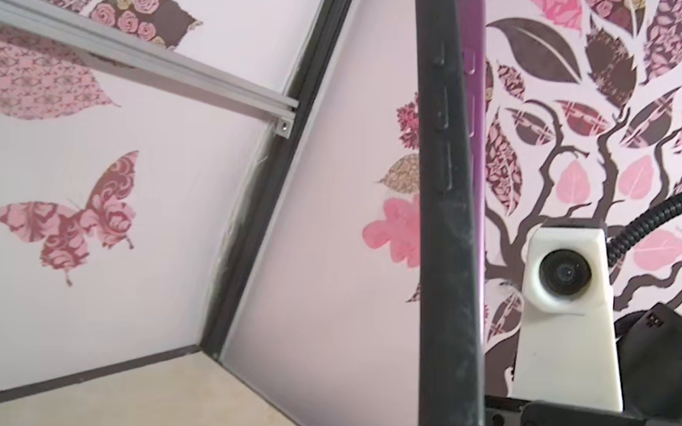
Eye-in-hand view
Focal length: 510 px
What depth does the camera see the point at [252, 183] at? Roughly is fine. roughly 38 inches
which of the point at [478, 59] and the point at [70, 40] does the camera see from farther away the point at [70, 40]
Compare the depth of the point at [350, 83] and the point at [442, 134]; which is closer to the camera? the point at [442, 134]
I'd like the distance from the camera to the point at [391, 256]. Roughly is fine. roughly 33 inches
